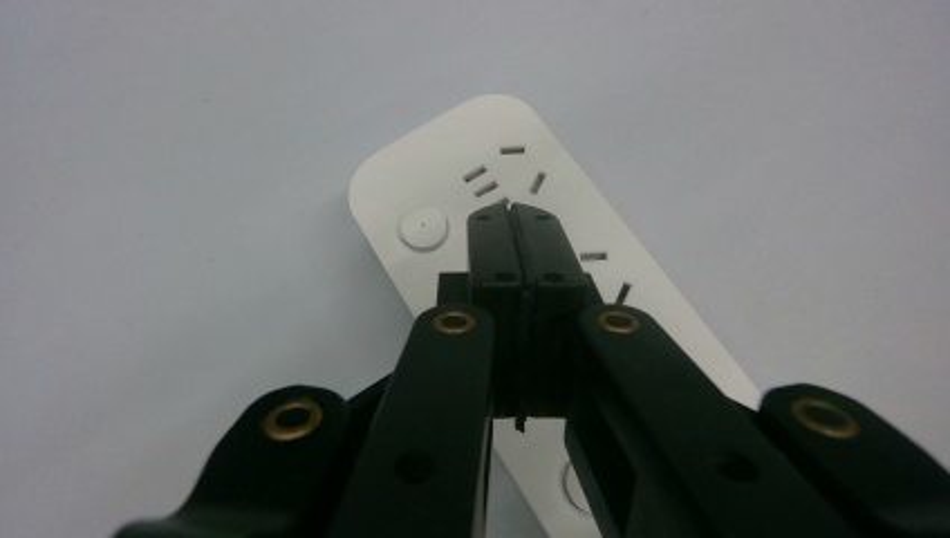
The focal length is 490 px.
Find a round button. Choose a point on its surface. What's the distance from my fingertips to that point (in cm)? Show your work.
Where the fingertips would meet: at (496, 248), depth: about 10.8 cm
Round button: at (424, 223), depth: about 14.5 cm
Forward = object depth - fingertip depth = 14.5 - 10.8 = 3.7 cm
Right of the fingertips: about -2.0 cm
Down from the fingertips: about -0.9 cm
Total distance = sqrt(forward^2 + right^2 + down^2) = sqrt(3.7^2 + (-2.0)^2 + (-0.9)^2) = 4.3 cm
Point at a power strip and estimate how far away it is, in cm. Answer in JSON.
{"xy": [482, 158], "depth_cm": 15.3}
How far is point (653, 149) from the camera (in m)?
0.186
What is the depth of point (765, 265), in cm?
17.0
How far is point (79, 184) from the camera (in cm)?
19.1
